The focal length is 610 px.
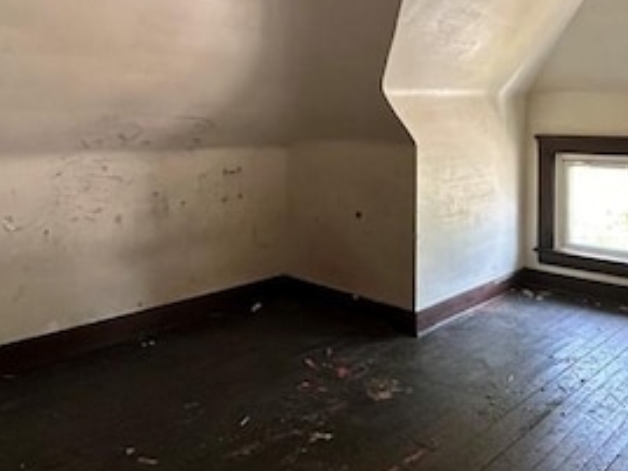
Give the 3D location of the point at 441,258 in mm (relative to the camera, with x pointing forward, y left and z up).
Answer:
(3967, -798, -99)

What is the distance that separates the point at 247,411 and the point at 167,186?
5.07ft

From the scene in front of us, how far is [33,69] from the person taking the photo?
8.77ft

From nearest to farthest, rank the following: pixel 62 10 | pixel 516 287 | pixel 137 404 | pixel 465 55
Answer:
pixel 62 10, pixel 137 404, pixel 465 55, pixel 516 287

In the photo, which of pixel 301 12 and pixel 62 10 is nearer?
pixel 62 10

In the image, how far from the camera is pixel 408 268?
3804mm

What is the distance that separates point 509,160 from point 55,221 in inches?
122

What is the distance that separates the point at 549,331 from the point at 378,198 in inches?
50.2

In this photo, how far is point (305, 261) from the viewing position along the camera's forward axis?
4476mm

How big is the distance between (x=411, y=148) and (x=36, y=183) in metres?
2.12

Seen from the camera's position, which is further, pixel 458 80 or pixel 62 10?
pixel 458 80

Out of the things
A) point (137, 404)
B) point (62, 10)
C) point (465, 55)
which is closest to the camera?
point (62, 10)

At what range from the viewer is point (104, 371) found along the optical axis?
11.0ft

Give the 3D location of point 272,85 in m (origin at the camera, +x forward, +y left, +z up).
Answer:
(3.71, 0.26, 0.96)

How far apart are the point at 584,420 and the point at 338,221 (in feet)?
6.19

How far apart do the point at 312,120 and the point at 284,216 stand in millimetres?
818

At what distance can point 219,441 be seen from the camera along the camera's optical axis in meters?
2.67

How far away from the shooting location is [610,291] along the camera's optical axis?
440 cm

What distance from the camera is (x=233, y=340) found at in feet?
12.4

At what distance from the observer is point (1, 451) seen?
8.46 feet

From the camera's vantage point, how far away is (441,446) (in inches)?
104

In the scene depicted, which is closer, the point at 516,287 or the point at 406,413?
the point at 406,413

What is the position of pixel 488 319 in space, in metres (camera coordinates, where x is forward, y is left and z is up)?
(4.09, -1.10, -0.48)
